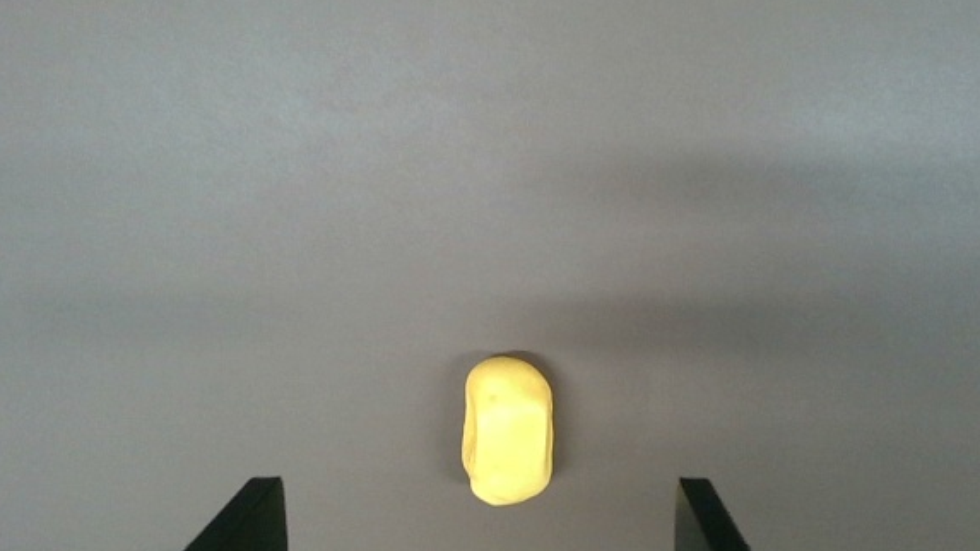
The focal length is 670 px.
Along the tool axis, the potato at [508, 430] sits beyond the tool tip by 21.3 cm.
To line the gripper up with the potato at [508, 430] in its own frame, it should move 0.2 cm right and 4.8 cm down.
